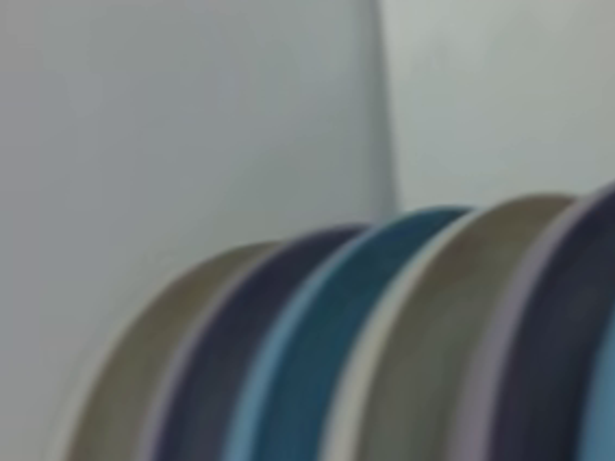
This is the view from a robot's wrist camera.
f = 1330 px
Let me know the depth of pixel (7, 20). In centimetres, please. 43.1 cm.
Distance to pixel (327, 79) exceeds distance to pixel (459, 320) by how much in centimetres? 18.2 cm.
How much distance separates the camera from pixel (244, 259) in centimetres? 40.8 cm.
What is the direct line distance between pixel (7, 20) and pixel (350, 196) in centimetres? 14.8 cm.
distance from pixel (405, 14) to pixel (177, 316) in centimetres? 19.9 cm.
